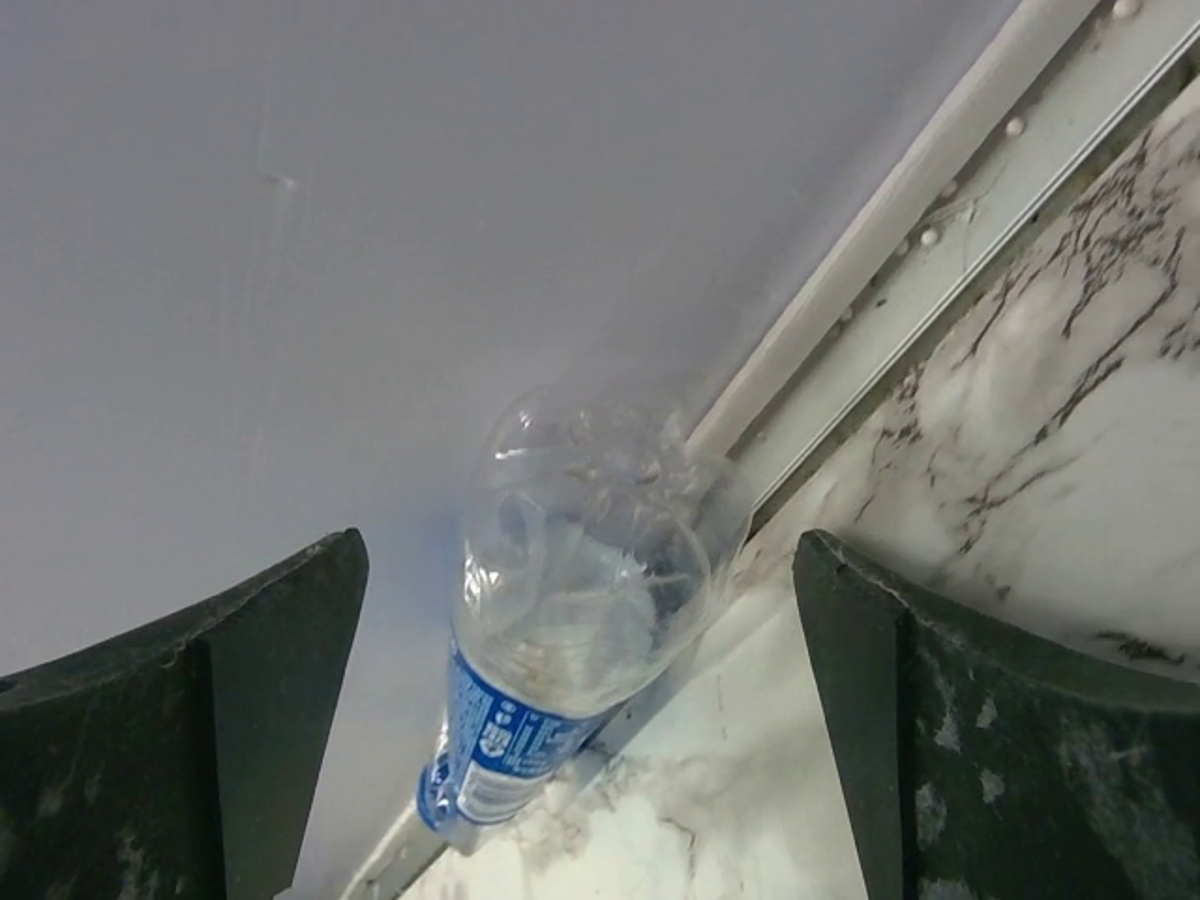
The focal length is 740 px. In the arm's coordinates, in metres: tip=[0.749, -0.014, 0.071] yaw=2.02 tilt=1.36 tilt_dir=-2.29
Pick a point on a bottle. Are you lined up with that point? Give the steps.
Bottle: pixel (602, 529)
Where the gripper would land if it went straight down: (581, 551)
Gap right in the image ≈ 0.003 m
Gap up in the image ≈ 0.004 m
Image right, in the arm's axes = (cos(yaw), sin(yaw)) = (cos(2.02), sin(2.02)) = (-0.434, 0.901)
Image up, in the arm's axes = (-sin(yaw), cos(yaw)) = (-0.901, -0.434)
Move = gap right * image right + gap up * image up = 0.003 * (-0.434, 0.901) + 0.004 * (-0.901, -0.434) = (-0.005, 0.001) m
New position = tip + move = (0.749, -0.014) + (-0.005, 0.001) = (0.744, -0.013) m
Distance to move = sqrt((-0.005)^2 + 0.001^2) = 0.005 m
Lined up (within 0.02 m)? 0.005 < 0.02, so yes
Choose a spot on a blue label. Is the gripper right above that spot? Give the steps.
Blue label: pixel (510, 745)
Where the gripper would land if it went straight down: (581, 551)
Gap right in the image ≈ -0.058 m
Gap up in the image ≈ -0.043 m
Image right, in the arm's axes = (cos(yaw), sin(yaw)) = (cos(2.02), sin(2.02)) = (-0.434, 0.901)
Image up, in the arm's axes = (-sin(yaw), cos(yaw)) = (-0.901, -0.434)
Move = gap right * image right + gap up * image up = -0.058 * (-0.434, 0.901) + (-0.043) * (-0.901, -0.434) = (0.064, -0.034) m
New position = tip + move = (0.749, -0.014) + (0.064, -0.034) = (0.813, -0.048) m
Distance to move = sqrt(0.064^2 + (-0.034)^2) = 0.072 m
Lined up (within 0.02 m)? 0.072 >= 0.02, so no
